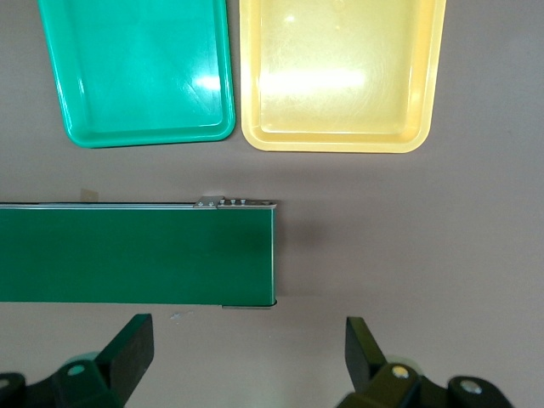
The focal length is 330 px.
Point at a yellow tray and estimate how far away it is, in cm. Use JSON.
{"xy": [338, 72], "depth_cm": 46.8}
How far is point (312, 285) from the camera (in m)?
0.555
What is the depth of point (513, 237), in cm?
52.1
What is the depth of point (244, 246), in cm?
47.0
